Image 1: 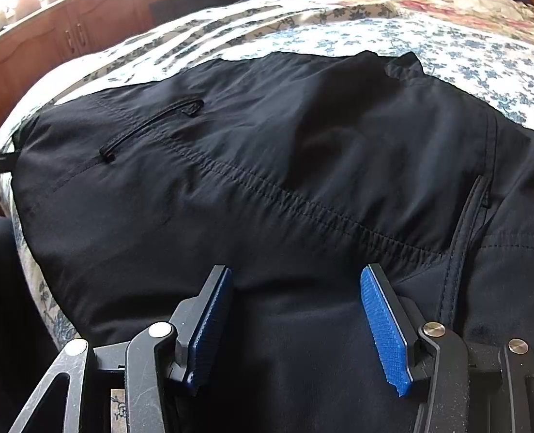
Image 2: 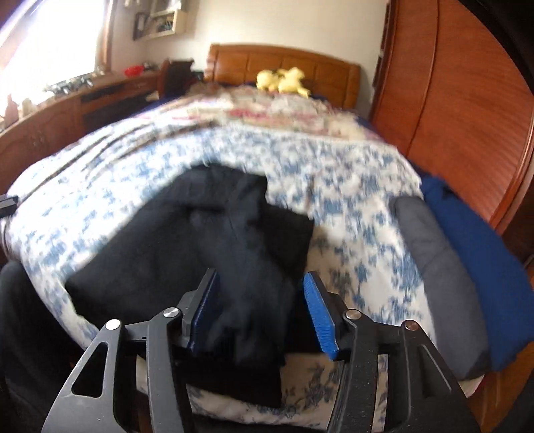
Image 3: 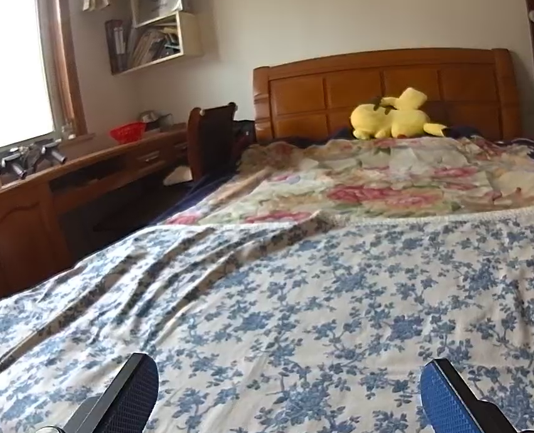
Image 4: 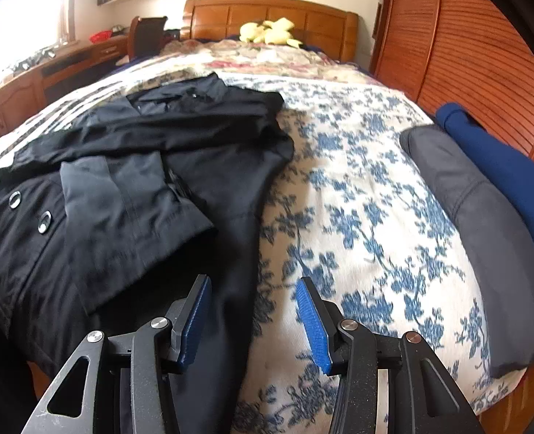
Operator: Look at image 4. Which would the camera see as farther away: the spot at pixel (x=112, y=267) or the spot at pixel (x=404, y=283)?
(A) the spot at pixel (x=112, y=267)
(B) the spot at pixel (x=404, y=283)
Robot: B
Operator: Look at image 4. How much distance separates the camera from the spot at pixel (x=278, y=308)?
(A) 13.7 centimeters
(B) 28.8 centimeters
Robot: A
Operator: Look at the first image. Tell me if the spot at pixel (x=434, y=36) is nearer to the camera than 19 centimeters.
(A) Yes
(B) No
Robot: B
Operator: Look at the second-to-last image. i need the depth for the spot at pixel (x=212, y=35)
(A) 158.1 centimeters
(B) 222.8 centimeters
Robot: B
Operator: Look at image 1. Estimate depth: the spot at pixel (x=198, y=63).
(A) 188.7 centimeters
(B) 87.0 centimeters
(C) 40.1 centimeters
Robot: C
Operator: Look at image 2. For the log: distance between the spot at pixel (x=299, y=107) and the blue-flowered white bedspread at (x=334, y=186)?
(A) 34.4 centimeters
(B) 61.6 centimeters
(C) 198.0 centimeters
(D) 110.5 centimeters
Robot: D
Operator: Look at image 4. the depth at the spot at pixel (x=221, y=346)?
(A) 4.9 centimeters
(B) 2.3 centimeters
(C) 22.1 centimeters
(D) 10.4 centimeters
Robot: D
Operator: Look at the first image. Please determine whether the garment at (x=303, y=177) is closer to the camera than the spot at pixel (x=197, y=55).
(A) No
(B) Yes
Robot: B
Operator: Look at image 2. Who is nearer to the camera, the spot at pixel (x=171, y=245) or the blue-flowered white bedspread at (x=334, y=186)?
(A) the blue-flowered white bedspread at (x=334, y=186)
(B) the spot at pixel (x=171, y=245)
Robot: B
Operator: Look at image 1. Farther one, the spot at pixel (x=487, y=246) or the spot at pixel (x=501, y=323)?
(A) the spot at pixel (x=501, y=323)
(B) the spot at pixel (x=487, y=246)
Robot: B
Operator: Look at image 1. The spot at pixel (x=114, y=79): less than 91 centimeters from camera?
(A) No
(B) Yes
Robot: B
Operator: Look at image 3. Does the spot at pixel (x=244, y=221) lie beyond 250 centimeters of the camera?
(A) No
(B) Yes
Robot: A
